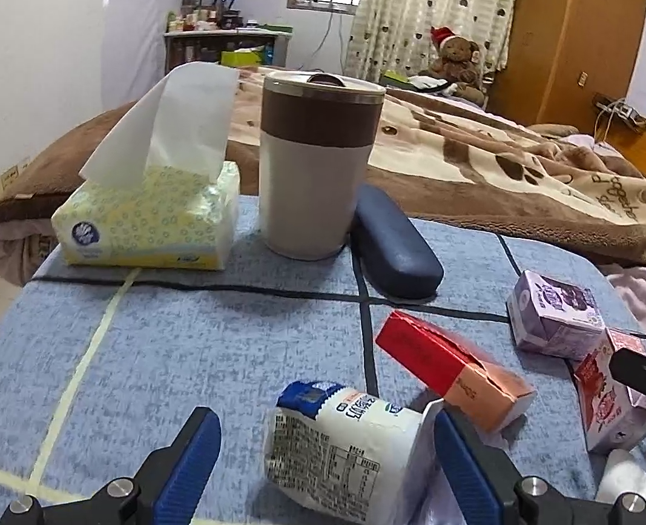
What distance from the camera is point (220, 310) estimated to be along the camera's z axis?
0.737 ft

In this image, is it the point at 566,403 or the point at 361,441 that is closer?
the point at 361,441

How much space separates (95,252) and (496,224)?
0.445 metres

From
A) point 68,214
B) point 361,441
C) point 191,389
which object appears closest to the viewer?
point 361,441

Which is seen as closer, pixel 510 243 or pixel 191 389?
pixel 191 389

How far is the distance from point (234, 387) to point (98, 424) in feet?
0.245

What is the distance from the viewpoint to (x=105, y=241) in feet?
0.747

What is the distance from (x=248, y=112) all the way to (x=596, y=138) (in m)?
1.787

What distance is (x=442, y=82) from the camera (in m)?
2.074

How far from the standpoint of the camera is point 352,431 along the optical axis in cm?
10.8

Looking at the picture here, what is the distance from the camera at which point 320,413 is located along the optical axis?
117mm

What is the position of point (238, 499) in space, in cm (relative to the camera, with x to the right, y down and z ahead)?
(-3.7, 9.8, 13.1)

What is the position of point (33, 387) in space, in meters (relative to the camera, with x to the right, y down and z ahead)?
(-0.162, 0.062, 0.152)

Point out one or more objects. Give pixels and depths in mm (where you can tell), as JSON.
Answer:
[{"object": "tissue pack", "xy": [152, 217], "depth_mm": 227}, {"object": "blue table", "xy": [92, 404], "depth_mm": 154}, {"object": "white yogurt cup", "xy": [346, 459], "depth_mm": 105}, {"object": "dark blue glasses case", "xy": [395, 244]}]

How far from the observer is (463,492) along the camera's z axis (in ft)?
0.250

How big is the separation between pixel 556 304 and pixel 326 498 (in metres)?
0.211

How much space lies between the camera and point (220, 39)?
195.8 cm

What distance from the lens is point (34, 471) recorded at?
4.54 inches
